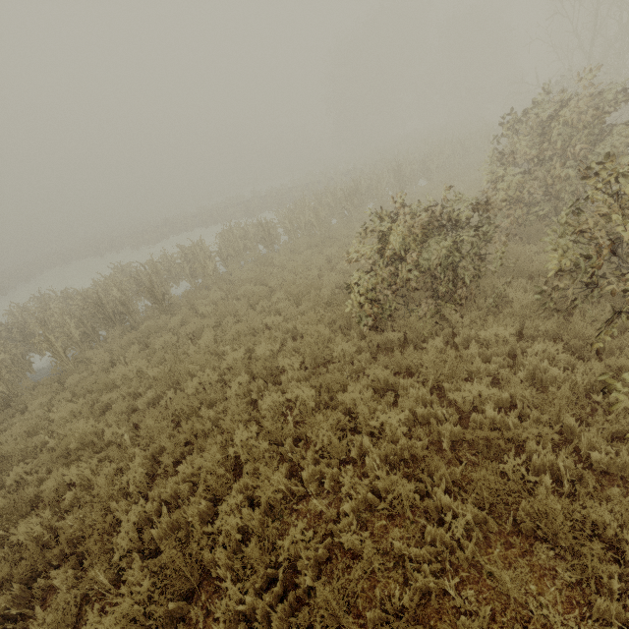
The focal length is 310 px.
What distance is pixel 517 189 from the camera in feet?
26.8

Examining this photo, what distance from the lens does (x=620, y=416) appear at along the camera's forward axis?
3.78 m

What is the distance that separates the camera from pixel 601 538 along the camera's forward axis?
317 centimetres

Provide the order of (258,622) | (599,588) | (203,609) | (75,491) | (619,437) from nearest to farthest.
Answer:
(599,588) < (258,622) < (203,609) < (619,437) < (75,491)

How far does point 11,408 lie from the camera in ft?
29.9

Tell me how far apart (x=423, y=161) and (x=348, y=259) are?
47.0 feet

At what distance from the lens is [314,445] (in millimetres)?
5152

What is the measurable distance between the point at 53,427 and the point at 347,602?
7.66m

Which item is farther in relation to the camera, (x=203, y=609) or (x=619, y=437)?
(x=619, y=437)

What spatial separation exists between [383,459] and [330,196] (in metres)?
14.4

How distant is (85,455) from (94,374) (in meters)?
3.82

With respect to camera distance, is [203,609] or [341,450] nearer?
[203,609]

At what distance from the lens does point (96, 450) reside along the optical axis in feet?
21.4

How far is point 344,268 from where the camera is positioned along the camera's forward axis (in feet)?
34.5

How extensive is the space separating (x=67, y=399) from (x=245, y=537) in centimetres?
705

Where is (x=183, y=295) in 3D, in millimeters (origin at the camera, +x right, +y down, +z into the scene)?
(-5492, -802, 13164)

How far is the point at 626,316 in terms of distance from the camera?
3850mm

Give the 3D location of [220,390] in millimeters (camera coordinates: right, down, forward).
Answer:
(-2059, 1671, 6898)

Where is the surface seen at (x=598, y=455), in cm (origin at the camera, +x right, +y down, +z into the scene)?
(325, 162, 361)

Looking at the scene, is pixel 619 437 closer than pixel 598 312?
Yes

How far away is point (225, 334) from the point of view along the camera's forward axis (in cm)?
918

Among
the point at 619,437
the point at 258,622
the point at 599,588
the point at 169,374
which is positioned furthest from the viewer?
the point at 169,374
